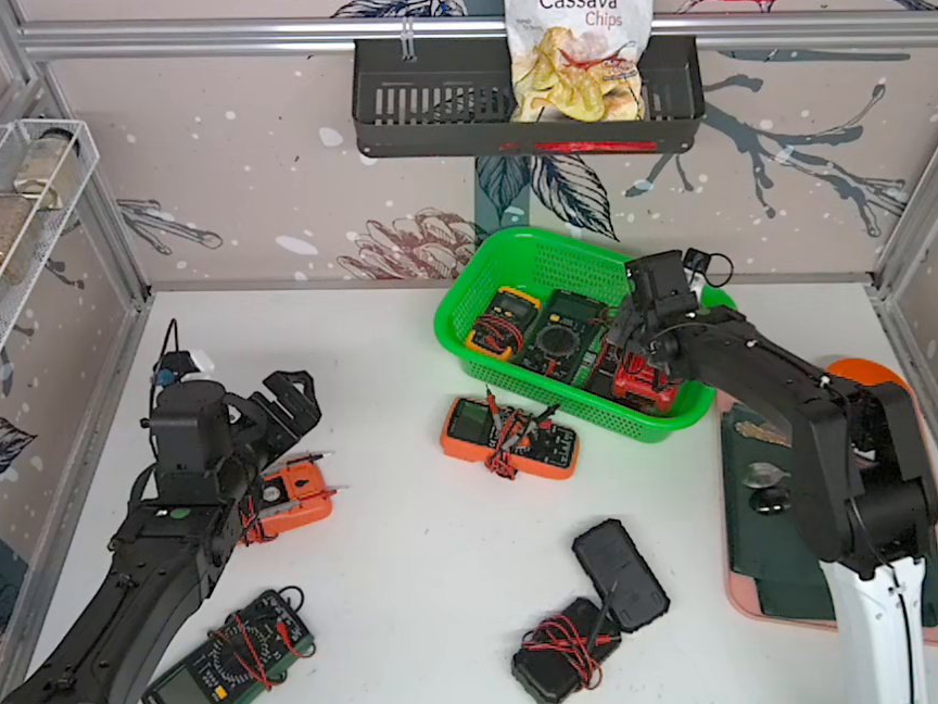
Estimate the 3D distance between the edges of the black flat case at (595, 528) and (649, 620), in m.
0.11
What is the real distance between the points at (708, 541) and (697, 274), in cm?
32.2
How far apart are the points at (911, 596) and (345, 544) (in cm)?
60.5
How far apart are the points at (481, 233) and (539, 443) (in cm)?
38.0
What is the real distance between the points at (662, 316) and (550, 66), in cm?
30.0
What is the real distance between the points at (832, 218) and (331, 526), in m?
0.88
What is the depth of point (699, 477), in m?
1.00
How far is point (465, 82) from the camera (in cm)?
96.8
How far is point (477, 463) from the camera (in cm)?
101.6
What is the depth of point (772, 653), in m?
0.87
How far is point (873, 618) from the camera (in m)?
0.62
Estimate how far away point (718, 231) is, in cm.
122.9
